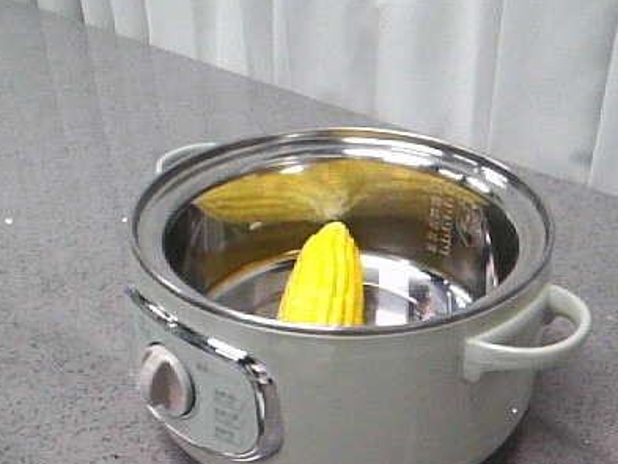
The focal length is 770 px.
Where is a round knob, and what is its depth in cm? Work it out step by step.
Pixel: (164, 382)
Edges: (148, 350), (181, 416)
Size in the image = sqrt((181 - 148)**2 + (416 - 350)**2) = 74 px
Physical size ~ 3.8 cm
Distance from the camera = focal length * physical size / size in the image = 770 * 3.8 / 74 = 39.5 cm
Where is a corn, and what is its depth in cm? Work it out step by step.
Pixel: (321, 293)
Edges: (293, 273), (360, 273)
Size in the image = 360 - 293 = 67 px
Physical size ~ 4.2 cm
Distance from the camera = focal length * physical size / size in the image = 770 * 4.2 / 67 = 48.3 cm
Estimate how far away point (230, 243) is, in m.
0.514
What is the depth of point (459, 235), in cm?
50.7
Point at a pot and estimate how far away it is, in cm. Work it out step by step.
Pixel: (384, 408)
Edges: (129, 316), (588, 316)
Size in the image = 588 - 129 = 459 px
Physical size ~ 23.4 cm
Distance from the camera = focal length * physical size / size in the image = 770 * 23.4 / 459 = 39.3 cm
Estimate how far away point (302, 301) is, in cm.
44.0
